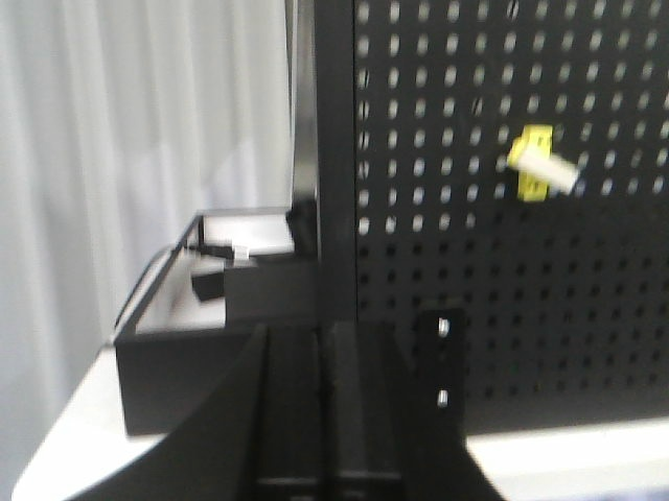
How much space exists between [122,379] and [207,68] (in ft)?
2.537

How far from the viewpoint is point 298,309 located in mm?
349

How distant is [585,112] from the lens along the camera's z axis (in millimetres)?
290

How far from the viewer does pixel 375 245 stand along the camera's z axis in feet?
0.976

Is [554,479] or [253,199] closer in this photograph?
[554,479]

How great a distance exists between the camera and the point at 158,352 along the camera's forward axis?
33.2 cm

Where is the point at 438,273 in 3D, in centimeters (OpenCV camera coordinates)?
(6.8, 2.7, 30.6)

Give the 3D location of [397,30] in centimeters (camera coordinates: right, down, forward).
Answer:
(3.9, -10.3, 27.2)

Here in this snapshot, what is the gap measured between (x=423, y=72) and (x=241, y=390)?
234 millimetres

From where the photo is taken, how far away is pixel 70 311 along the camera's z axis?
1039mm

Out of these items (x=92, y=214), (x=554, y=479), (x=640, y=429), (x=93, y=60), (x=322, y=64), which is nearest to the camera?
(x=322, y=64)

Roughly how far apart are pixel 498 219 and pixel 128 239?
862 millimetres

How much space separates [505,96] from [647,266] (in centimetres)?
14.0

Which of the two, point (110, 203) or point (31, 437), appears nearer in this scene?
point (110, 203)

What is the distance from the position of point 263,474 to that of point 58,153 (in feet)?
3.448

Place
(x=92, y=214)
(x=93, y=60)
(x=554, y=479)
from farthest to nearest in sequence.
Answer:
(x=92, y=214), (x=93, y=60), (x=554, y=479)

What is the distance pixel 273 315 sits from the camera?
0.345 metres

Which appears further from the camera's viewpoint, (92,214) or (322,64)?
(92,214)

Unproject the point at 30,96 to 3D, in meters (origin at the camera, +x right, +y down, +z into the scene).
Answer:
(-0.528, -0.238, 0.944)

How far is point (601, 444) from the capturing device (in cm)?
33.1

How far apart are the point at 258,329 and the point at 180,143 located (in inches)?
38.28

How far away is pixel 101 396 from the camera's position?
400mm

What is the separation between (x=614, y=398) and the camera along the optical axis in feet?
1.109
